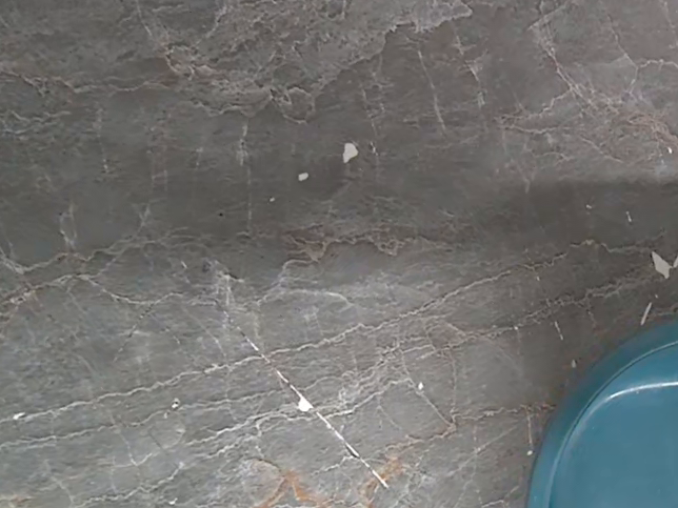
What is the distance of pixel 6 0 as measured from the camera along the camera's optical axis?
0.884ft

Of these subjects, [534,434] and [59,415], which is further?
[59,415]

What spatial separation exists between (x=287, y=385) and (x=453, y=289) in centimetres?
5.9

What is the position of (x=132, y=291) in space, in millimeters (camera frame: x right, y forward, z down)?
(-58, 251, 12)

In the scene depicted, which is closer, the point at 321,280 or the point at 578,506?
the point at 578,506

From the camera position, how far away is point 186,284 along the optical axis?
0.250m

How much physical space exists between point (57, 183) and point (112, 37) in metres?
0.046

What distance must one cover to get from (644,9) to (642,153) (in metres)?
0.049

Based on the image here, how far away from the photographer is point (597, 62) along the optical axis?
9.58 inches

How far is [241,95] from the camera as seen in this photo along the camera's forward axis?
25.6 cm

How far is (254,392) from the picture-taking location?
0.242m

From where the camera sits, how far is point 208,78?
0.259 meters

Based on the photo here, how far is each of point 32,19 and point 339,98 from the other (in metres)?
0.091

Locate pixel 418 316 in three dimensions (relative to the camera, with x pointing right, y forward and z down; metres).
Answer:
(0.027, 0.238, 0.019)

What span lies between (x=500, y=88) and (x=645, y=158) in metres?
0.055

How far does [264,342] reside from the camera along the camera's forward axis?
0.244 metres

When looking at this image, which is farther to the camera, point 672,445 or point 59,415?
point 59,415

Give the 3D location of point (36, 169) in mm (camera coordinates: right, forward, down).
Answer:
(-83, 261, -21)

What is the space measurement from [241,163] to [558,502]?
14.4cm

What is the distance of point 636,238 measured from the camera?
23.2cm

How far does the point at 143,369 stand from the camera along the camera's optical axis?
0.812ft
